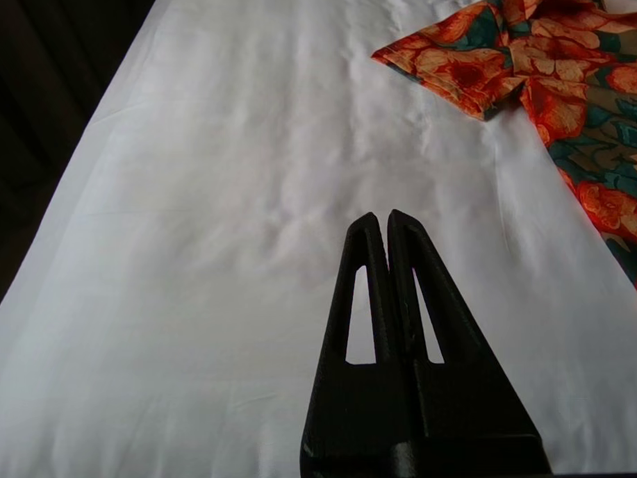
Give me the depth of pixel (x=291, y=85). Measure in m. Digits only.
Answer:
0.497
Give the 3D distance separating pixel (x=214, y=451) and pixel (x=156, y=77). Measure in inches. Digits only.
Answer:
15.2
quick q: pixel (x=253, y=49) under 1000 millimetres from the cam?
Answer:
Yes.
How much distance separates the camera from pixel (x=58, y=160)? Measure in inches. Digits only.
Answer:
49.1
